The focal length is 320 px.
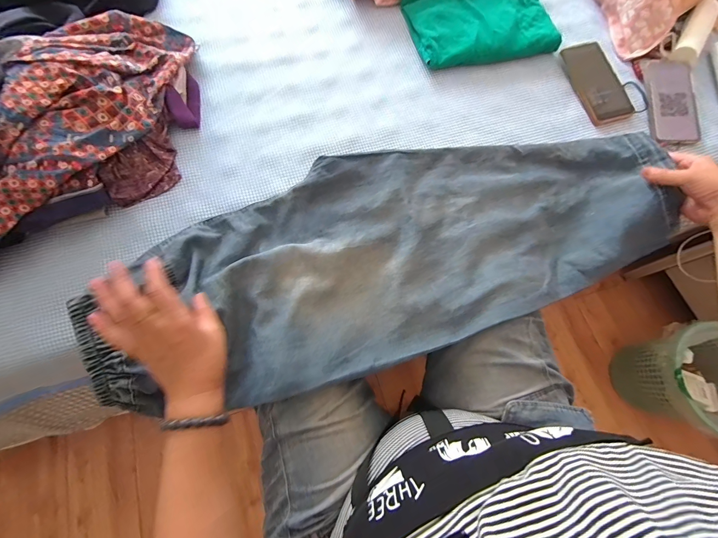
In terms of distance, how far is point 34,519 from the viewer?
29.69 inches

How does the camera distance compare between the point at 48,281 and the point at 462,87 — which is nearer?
the point at 48,281

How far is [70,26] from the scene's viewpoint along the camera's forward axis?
47.4 centimetres

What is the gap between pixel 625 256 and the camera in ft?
1.579

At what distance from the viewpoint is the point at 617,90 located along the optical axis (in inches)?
22.74

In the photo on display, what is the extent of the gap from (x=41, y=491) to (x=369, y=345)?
959mm

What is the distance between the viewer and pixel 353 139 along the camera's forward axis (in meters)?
0.550

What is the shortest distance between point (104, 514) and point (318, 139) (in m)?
1.021

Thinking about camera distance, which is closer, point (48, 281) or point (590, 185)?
point (48, 281)

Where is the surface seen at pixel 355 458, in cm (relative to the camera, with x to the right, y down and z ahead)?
(-0.5, 25.3, 42.5)

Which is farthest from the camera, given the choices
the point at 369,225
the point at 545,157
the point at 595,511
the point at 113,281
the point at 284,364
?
the point at 545,157

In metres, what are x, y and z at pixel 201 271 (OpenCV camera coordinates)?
(-0.217, 0.003, 0.441)

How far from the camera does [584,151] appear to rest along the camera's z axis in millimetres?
528

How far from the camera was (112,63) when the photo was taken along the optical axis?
473 millimetres

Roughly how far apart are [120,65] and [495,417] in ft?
2.462

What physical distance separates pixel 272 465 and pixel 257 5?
824mm

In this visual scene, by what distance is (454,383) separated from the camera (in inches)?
19.33

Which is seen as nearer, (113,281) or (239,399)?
(113,281)

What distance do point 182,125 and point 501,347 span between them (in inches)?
23.74

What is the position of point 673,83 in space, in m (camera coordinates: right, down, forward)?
(0.569, -0.337, 0.578)

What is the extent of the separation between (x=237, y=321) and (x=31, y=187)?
30.9cm

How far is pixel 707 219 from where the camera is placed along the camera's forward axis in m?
0.430

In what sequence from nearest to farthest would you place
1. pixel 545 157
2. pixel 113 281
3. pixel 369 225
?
pixel 113 281 → pixel 369 225 → pixel 545 157
